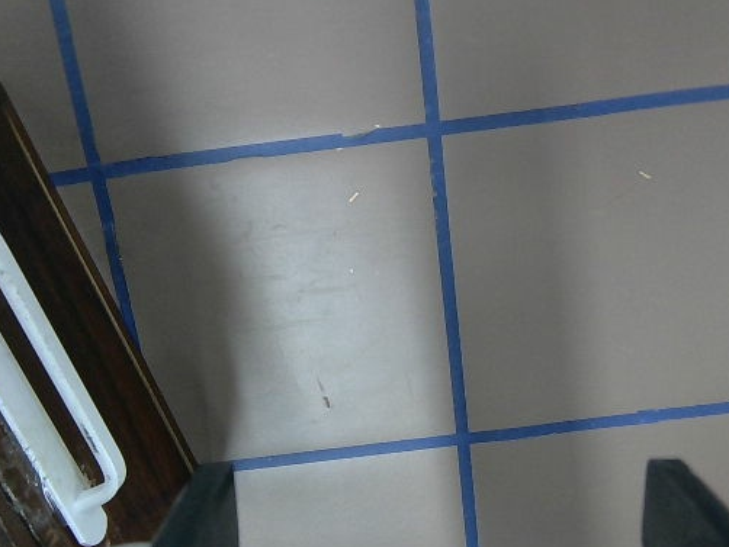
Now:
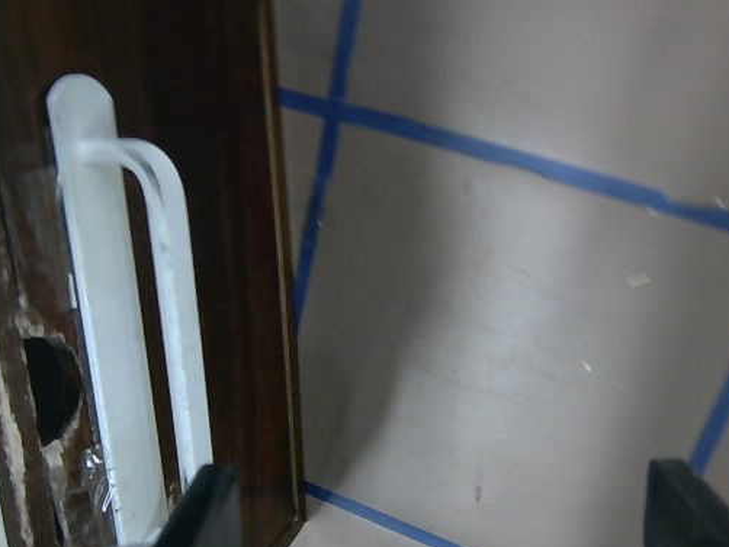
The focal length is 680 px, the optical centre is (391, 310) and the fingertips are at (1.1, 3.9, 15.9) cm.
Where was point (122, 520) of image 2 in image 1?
[52, 485]
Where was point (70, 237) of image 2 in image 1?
out of view
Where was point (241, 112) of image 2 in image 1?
[25, 195]
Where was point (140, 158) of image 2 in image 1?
out of view
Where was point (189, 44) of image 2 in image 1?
out of view
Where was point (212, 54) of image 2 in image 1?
out of view
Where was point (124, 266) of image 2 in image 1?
out of view
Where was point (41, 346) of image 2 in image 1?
out of view
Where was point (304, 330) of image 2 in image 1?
[144, 345]
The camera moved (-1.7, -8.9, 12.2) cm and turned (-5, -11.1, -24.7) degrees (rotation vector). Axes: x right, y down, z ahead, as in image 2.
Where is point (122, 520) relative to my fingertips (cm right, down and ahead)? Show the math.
Match in image 1: (52, 485)
Lens distortion: small
Corrected for the turn = (52, 485) rotated by (5, 11.1, 24.7) degrees = (177, 297)
Shift in y = 297 - 520 = -223 px
Pixels from centre = 297 - 310 = -13 px
Depth = (focal length × move down - pixels from centre × move ahead) / shift = (680 × (-8.9) - (-13) × 12.2) / (-223) = (-6052 - (-158.6)) / (-223) = -5893.4 / (-223) = 26.4 cm
Right of the camera = (x - centre x) × depth / focal length = (122 - 391) × 26.4 / 680 = -10.4 cm
Down from the camera = (y - centre y) × depth / focal length = (520 - 310) × 26.4 / 680 = 8.2 cm
Offset = (right, down, depth) - fingertips = (-10.4, 8.2, 26.4) - (1.1, 3.9, 15.9) = (-11.5, 4.3, 10.5) cm
Is that point where the fingertips would close? no
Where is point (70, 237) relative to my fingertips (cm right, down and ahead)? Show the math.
Match in image 1: out of view, so can't triangulate
Estimated depth ≈ 22.7 cm
Right of the camera = (x - centre x) × depth / focal length = (70 - 391) × 22.7 / 680 = -10.7 cm
Down from the camera = (y - centre y) × depth / focal length = (237 - 310) × 22.7 / 680 = -2.4 cm
Offset = (right, down, depth) - fingertips = (-10.7, -2.4, 22.7) - (1.1, 3.9, 15.9) = (-11.8, -6.3, 6.8) cm
Is that point where the fingertips would close? no
